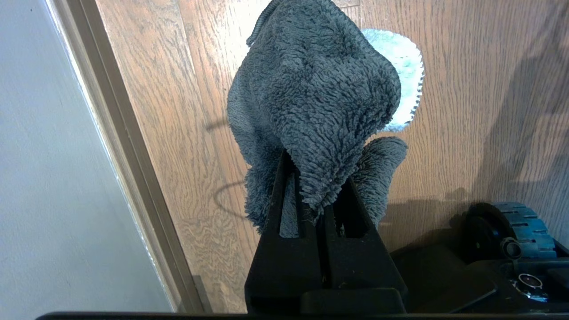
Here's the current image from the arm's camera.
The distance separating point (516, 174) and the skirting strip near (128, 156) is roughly 25.8 in.
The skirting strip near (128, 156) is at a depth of 17.8 in.
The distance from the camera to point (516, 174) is 19.7 in.
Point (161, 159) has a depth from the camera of 20.1 in.
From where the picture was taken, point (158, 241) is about 20.0 in away.
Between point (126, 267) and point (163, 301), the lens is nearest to point (126, 267).
